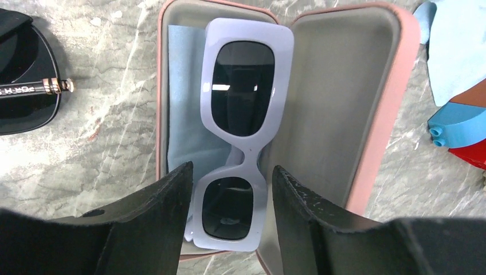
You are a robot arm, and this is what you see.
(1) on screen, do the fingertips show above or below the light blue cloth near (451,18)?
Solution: Below
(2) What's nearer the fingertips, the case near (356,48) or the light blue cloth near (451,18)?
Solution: The case
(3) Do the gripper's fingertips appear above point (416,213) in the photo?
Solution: Yes
